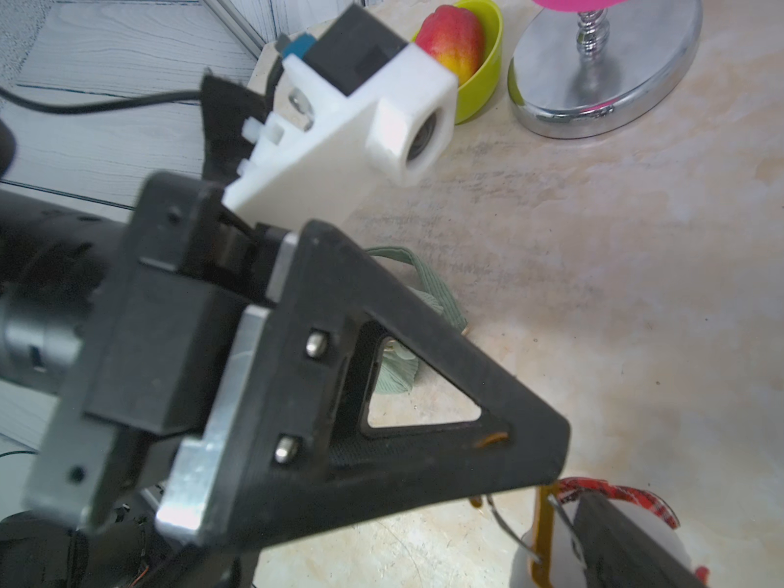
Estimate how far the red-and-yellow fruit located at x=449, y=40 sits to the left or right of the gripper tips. right by 2.4 centimetres
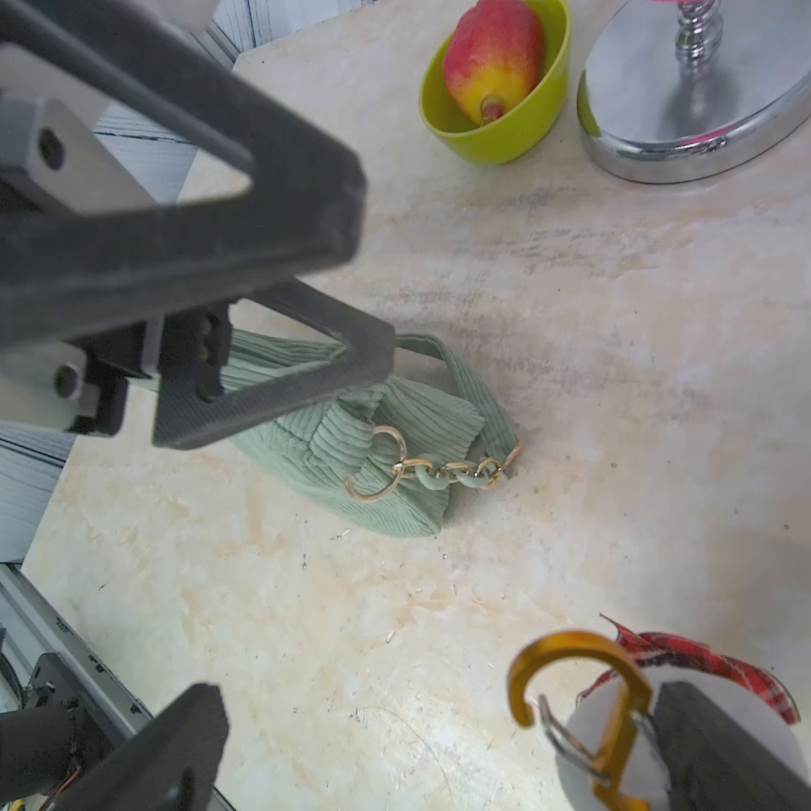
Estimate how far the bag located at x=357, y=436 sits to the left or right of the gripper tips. left by 3.7 centimetres
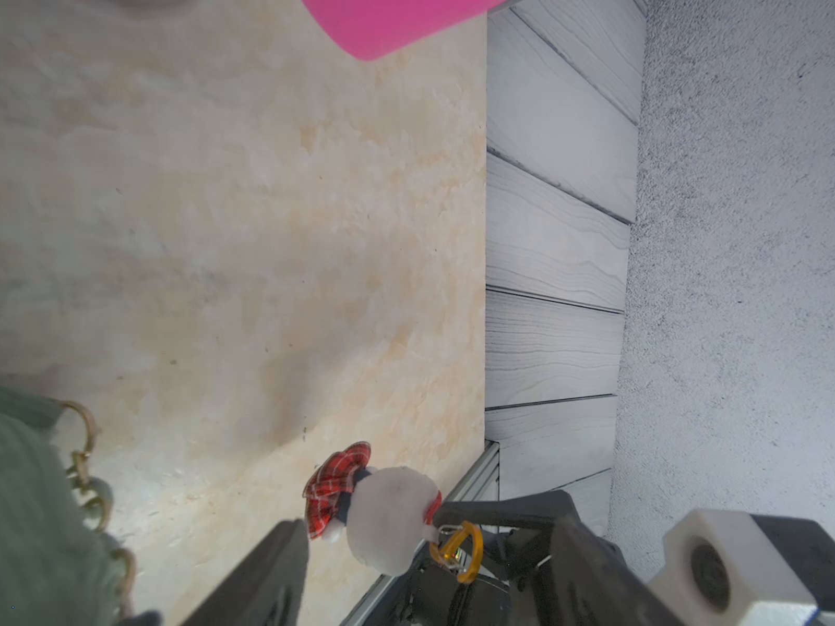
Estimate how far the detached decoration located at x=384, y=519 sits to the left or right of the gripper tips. left by 1.8 centimetres
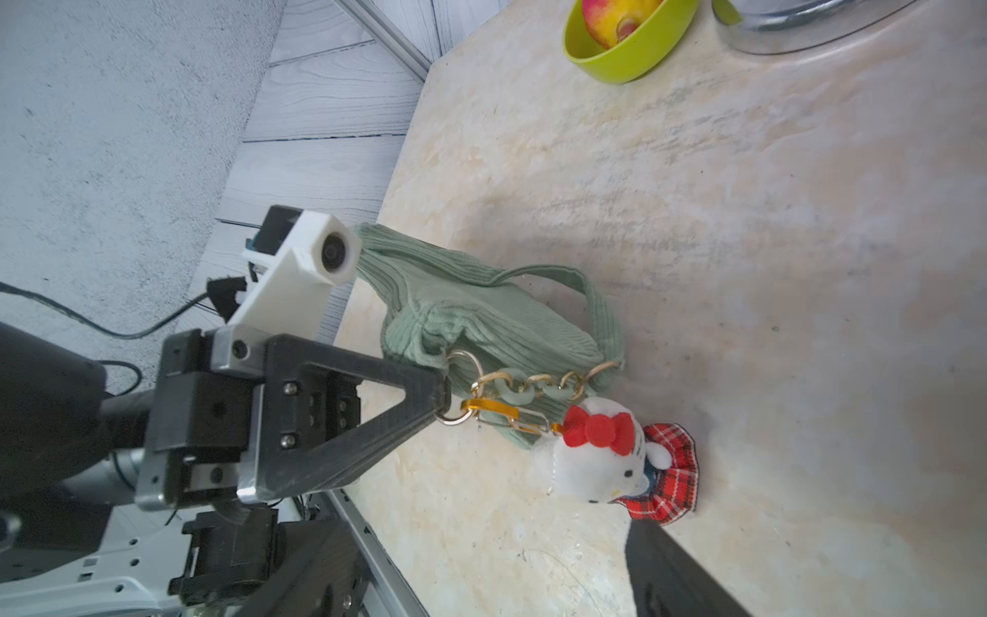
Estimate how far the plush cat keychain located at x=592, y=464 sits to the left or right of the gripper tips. right by 4.5 centimetres
